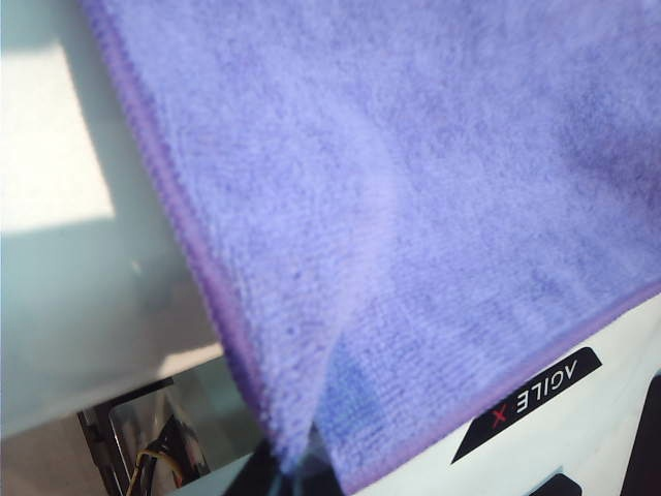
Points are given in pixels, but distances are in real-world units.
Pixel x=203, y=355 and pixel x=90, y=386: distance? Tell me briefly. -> I'd say 3.6cm.
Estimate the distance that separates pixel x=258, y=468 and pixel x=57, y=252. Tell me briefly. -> 9.0cm or so.
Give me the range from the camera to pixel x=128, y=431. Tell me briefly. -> Close to 16.6cm.
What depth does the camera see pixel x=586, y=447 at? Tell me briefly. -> Its depth is about 38.4cm.
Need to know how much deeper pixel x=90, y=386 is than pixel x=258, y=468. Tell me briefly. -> About 6.8cm.
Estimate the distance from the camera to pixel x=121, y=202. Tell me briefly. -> 13.6cm, roughly.
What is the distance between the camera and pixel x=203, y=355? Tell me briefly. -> 16.7cm or so.
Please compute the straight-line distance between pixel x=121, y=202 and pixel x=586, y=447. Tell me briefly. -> Best guess: 40.3cm.
